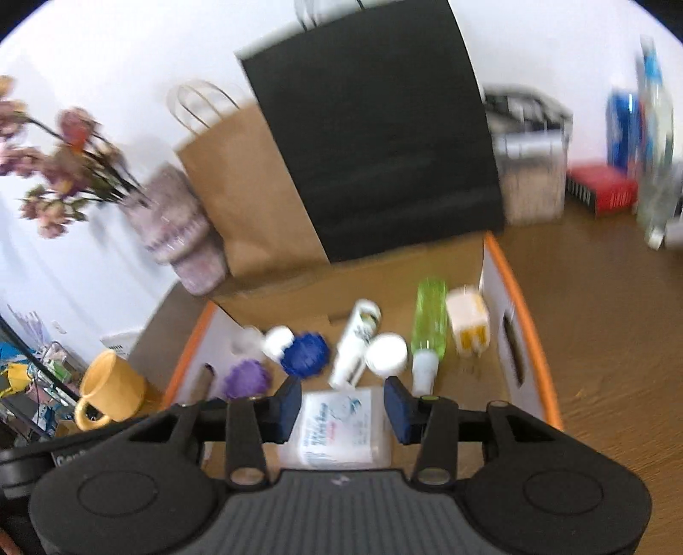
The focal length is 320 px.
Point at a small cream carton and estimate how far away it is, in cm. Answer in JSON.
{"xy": [467, 326], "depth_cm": 25.3}
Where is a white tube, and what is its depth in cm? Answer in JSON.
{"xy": [356, 341], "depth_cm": 30.9}
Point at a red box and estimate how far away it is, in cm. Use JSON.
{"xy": [602, 188], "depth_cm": 30.4}
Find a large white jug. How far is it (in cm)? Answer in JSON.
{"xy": [341, 427], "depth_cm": 22.5}
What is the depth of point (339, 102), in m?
0.307
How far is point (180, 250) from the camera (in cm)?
49.9
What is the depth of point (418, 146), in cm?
32.6
